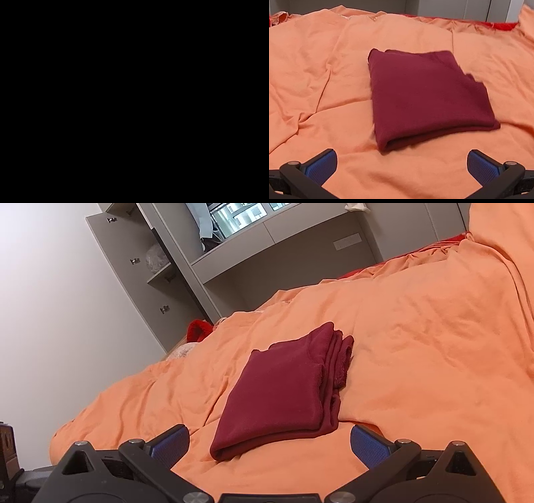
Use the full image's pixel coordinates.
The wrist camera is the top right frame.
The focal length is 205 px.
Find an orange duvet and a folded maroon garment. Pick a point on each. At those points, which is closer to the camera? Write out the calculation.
Orange duvet: pixel (276, 89), depth ≈ 39.2 cm
Folded maroon garment: pixel (427, 95), depth ≈ 35.1 cm
Compare the depths: 35.1 < 39.2
Closer: folded maroon garment
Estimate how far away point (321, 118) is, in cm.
35.4
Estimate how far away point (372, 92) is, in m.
0.362
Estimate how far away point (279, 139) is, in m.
0.276
